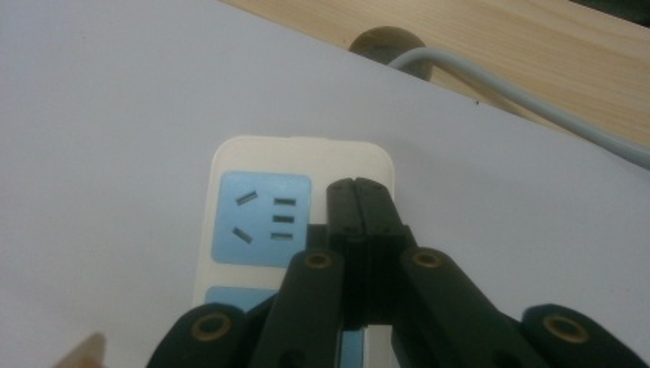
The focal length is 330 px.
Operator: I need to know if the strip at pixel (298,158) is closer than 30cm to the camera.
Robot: Yes.
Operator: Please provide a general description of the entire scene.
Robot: A dark gripper with its jaws closed is positioned over a power strip with outlet panels, which rests on a pale, flat surface. A cable runs across a wooden surface near the top of the view, beside a round opening.
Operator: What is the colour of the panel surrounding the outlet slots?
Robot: Light blue
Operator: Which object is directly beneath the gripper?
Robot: The power strip
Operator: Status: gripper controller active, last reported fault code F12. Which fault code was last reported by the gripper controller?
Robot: F12
